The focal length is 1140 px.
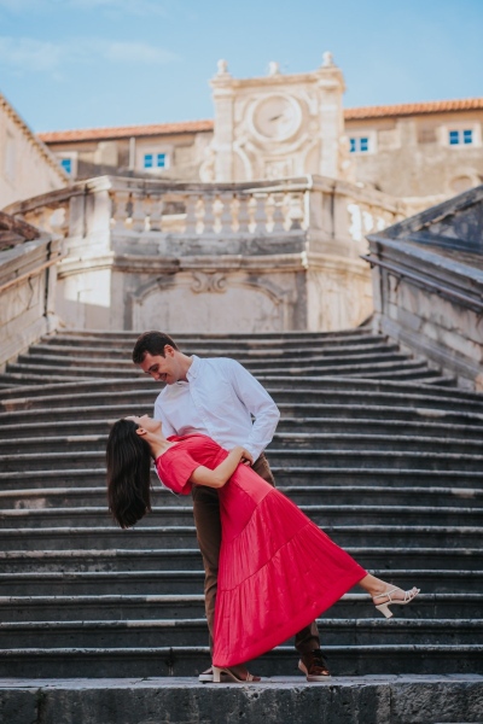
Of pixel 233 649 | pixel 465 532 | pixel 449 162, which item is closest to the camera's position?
pixel 233 649

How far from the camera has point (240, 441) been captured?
479 cm

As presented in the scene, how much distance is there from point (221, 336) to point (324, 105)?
24742 mm

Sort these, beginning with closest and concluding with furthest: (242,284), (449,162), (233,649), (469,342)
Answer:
(233,649) < (469,342) < (242,284) < (449,162)

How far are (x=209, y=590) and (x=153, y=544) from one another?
229 centimetres

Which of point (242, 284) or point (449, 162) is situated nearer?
point (242, 284)

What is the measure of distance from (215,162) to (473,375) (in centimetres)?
2597

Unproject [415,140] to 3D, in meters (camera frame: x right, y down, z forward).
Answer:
(6.79, -8.62, 44.22)

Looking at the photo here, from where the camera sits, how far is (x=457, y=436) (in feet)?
29.1

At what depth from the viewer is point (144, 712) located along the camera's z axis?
4035 millimetres

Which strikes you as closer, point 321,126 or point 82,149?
point 321,126

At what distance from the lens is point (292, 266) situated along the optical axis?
54.9 feet

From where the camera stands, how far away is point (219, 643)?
14.6 ft

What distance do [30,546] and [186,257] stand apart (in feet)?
32.9

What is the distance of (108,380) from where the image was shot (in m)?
9.84

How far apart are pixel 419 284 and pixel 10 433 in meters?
4.78

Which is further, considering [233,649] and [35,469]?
[35,469]

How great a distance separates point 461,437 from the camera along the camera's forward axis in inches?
349

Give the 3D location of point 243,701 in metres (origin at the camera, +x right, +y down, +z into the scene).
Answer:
(0.01, 1.21, 4.04)

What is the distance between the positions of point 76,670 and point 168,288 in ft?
37.1

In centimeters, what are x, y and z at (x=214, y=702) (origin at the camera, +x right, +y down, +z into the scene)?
(-10, 121, 403)

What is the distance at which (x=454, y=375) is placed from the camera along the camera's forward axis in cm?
1072

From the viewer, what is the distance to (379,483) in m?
7.79
